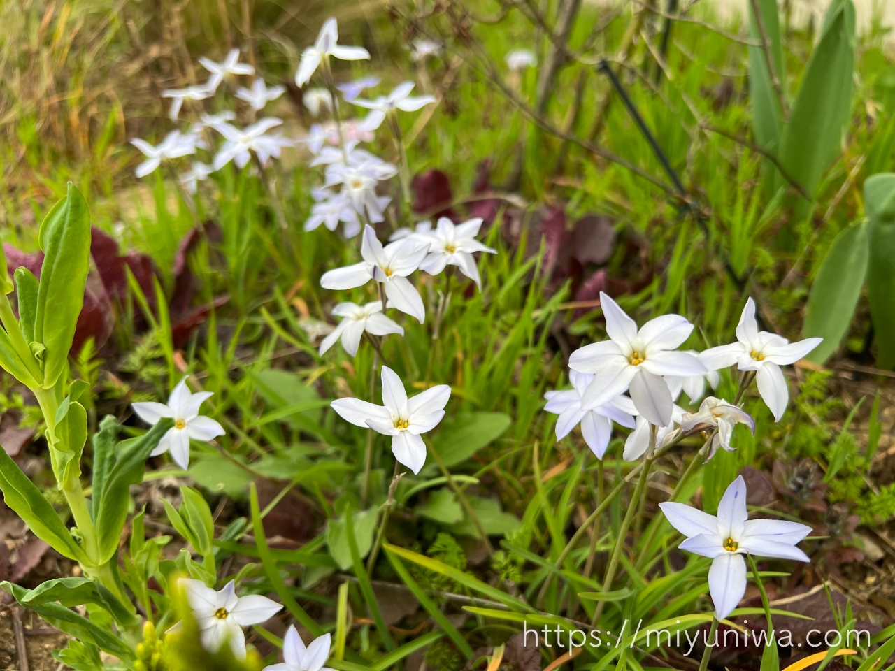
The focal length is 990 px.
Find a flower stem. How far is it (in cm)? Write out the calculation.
Pixel: (628, 521)
Edge pixels: (594, 625), (657, 428)
Apparent size = sqrt((657 - 594)^2 + (625 - 428)^2) = 207 px
Real size ≈ 5.5 cm
Depth = focal length * real size / apparent size = 990 * 5.5 / 207 = 26.3 cm
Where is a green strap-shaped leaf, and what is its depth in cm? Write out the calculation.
Pixel: (61, 281)
Edge pixels: (48, 388), (70, 182)
Apparent size = sqrt((70 - 48)^2 + (388 - 182)^2) = 207 px
Real size ≈ 5.5 cm
Depth = focal length * real size / apparent size = 990 * 5.5 / 207 = 26.3 cm
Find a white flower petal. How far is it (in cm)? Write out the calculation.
Pixel: (772, 549)
Edge pixels: (739, 543), (810, 560)
Apparent size = sqrt((810 - 739)^2 + (560 - 543)^2) = 73 px
Real size ≈ 1.8 cm
Depth = focal length * real size / apparent size = 990 * 1.8 / 73 = 24.4 cm
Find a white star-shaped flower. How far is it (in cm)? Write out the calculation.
Pixel: (732, 542)
Edge pixels: (662, 511), (807, 560)
Apparent size = sqrt((807 - 662)^2 + (560 - 511)^2) = 153 px
Real size ≈ 3.8 cm
Depth = focal length * real size / apparent size = 990 * 3.8 / 153 = 24.6 cm
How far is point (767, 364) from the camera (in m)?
0.255
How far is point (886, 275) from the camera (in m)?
0.398
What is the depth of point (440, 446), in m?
0.350
